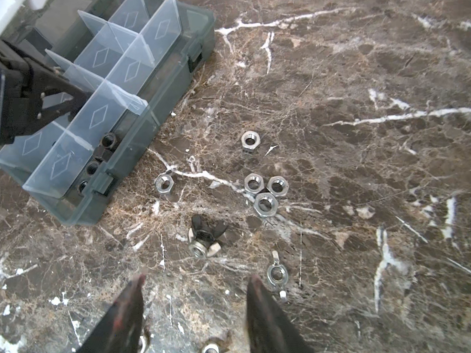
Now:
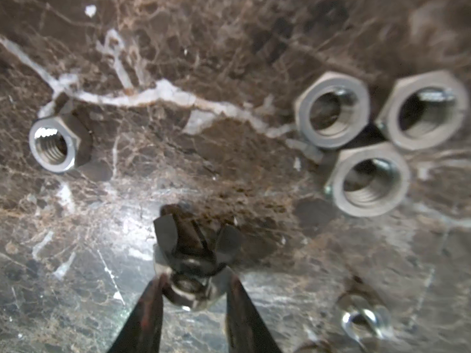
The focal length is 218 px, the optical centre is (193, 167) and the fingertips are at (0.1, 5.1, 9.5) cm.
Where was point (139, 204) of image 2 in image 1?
[186, 213]
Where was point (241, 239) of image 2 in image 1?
[225, 231]
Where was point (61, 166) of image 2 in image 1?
[164, 190]
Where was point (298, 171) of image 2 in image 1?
[247, 205]
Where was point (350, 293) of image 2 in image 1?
[271, 263]
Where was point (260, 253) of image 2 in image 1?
[233, 239]
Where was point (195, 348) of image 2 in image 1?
[196, 302]
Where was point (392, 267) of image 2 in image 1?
[285, 249]
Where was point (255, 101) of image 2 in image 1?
[233, 180]
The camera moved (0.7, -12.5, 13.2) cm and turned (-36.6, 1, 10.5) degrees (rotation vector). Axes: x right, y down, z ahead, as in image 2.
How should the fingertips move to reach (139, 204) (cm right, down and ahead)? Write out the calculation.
Same point in image 1: (186, 213)
Lens distortion: small
With the camera's turn undone = (186, 213) rotated by (36.6, -1, -10.5) degrees = (177, 69)
Shift in y = 69 − 204 = -135 px
Pixels from centre = 69 − 167 = -98 px
Depth = (focal length × move down − pixels from centre × move ahead) ÷ shift = (218 × (-12.5) − (-98) × 13.2) ÷ (-135) = (-2725 − (-1293.6)) ÷ (-135) = -1431.4 ÷ (-135) = 10.6 cm
Right of the camera = (x − centre x) × depth ÷ focal length = (139 − 193) × 10.6 ÷ 218 = -2.6 cm
Down from the camera = (y − centre y) × depth ÷ focal length = (204 − 167) × 10.6 ÷ 218 = 1.8 cm
From the fingertips = (right, down, depth) − fingertips = (-2.6, 1.8, 10.6) − (0.1, 5.1, 9.5) = (-2.7, -3.3, 1.1) cm
Would the fingertips close on that exact spot? no
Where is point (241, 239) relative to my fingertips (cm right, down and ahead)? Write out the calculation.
Same point in image 1: (225, 231)
Lens distortion: small
With the camera's turn undone = (225, 231) rotated by (36.6, -1, -10.5) degrees = (220, 80)
Shift in y = 80 − 239 = -159 px
Pixels from centre = 80 − 167 = -87 px
Depth = (focal length × move down − pixels from centre × move ahead) ÷ shift = (218 × (-12.5) − (-87) × 13.2) ÷ (-159) = (-2725 − (-1148.4)) ÷ (-159) = -1576.6 ÷ (-159) = 9.9 cm
Right of the camera ≈ 2.2 cm
Down from the camera ≈ 3.1 cm
From the fingertips = (right, down, depth) − fingertips = (2.2, 3.1, 9.9) − (0.1, 5.1, 9.5) = (2.1, -2.0, 0.4) cm
Would the fingertips close on that exact spot? maybe
